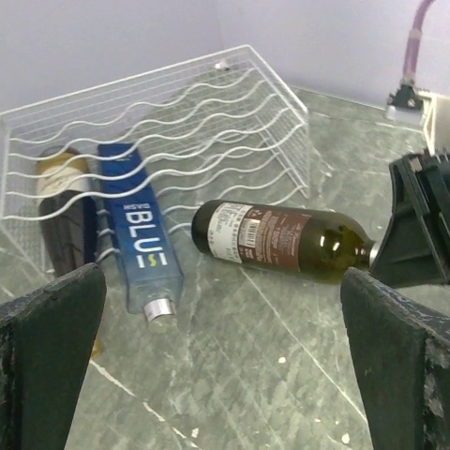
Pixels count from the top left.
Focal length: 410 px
Prompt: As the camera sees it, are both 'the gripper isn't right of the silver cap at (160, 308)' and 'the silver cap at (160, 308) isn't left of the gripper' true?
Response: No

Prompt: Should a centred tool travel away from or towards the right side of the frame to grab the wine bottle at (307, 243)?
Response: Towards

Prompt: Sweeping a sheet leftward across the whole view, which ends up covered last: the silver cap at (160, 308) or the wine bottle at (307, 243)?
Response: The silver cap

